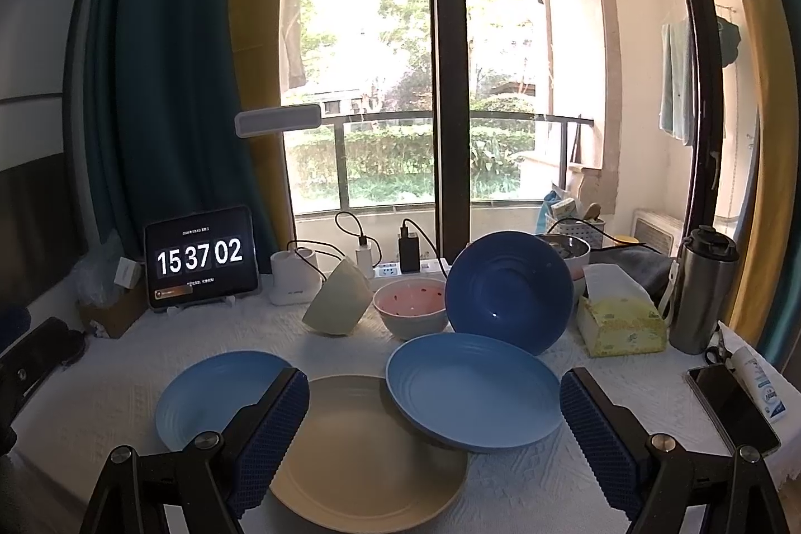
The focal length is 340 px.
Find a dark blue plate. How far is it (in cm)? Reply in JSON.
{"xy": [510, 291], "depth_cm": 50.3}
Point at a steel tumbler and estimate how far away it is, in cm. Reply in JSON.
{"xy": [704, 287], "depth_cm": 34.8}
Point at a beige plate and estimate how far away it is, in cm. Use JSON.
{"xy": [370, 461], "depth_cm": 29.1}
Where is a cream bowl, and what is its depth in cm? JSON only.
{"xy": [337, 305], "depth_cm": 45.3}
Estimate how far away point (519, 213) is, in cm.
229.0
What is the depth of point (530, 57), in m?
1.98
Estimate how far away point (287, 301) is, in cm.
58.9
